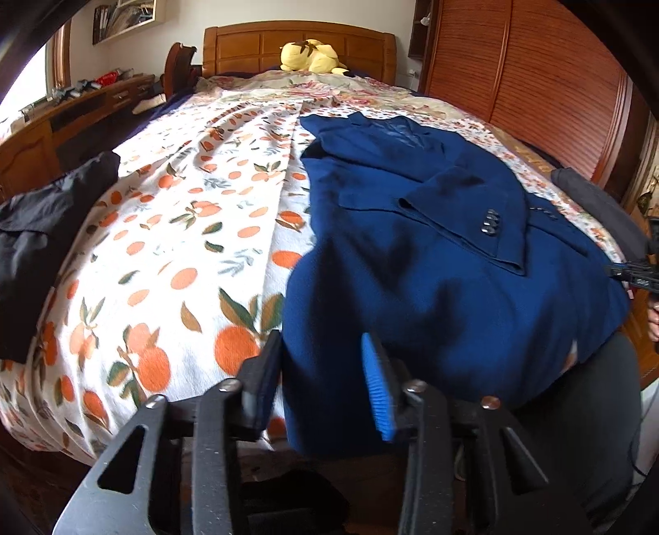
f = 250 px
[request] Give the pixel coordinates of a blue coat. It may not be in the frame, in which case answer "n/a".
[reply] x=433, y=268
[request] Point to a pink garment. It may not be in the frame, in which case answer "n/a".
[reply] n/a
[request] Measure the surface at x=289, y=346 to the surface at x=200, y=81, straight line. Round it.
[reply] 165cm
